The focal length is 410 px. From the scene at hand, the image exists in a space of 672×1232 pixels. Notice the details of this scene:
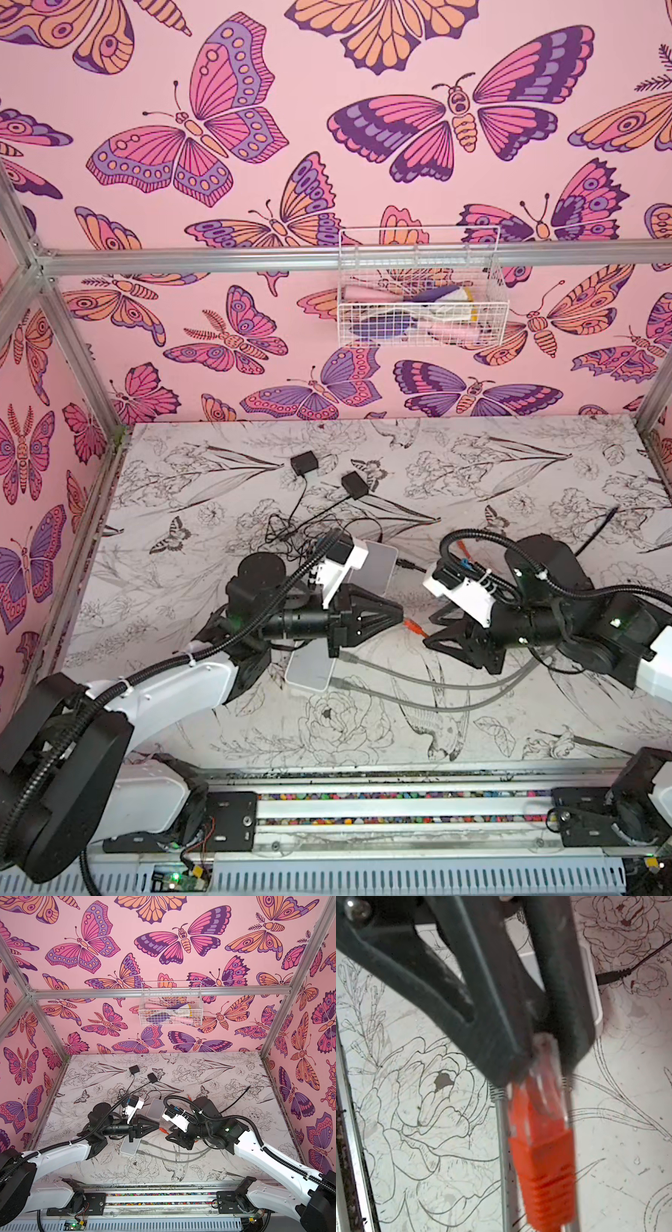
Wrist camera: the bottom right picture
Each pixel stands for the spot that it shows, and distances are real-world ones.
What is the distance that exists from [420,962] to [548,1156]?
55 mm

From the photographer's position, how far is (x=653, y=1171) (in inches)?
10.28

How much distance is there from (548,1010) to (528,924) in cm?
1.9

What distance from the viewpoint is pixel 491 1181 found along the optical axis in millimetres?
285

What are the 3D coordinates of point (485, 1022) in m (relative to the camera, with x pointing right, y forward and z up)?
(-0.004, 0.084, 0.008)

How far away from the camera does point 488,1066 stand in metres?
0.088

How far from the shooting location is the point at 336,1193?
30.9 centimetres

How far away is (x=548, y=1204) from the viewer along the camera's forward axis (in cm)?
9.5

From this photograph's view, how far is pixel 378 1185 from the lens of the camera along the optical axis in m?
0.303

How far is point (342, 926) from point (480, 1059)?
0.187 feet

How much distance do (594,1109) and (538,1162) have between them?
7.83 inches

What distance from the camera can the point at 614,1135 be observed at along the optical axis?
274 millimetres

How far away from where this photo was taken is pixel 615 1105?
281 millimetres

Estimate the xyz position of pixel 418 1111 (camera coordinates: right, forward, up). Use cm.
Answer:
(-6.3, 31.5, -3.3)

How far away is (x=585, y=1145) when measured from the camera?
27.7 cm

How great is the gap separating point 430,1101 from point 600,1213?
14.1cm

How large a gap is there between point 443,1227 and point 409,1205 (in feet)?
0.096

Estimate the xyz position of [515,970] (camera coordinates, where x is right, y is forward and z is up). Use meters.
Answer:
(0.002, 0.080, 0.017)
